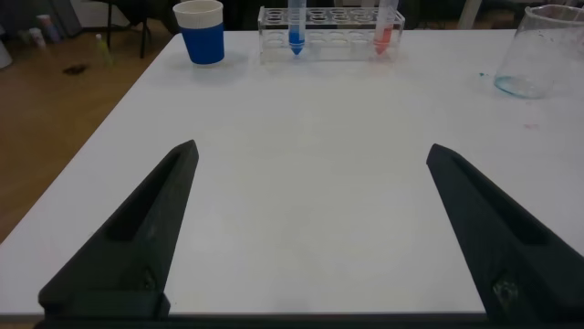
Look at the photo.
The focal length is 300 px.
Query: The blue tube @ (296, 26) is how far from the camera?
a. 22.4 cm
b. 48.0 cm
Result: b
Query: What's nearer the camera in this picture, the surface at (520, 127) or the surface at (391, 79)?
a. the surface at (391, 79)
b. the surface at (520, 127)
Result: b
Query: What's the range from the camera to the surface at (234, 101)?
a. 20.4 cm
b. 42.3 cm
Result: b
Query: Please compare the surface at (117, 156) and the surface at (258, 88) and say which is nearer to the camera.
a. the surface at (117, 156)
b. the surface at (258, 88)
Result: a
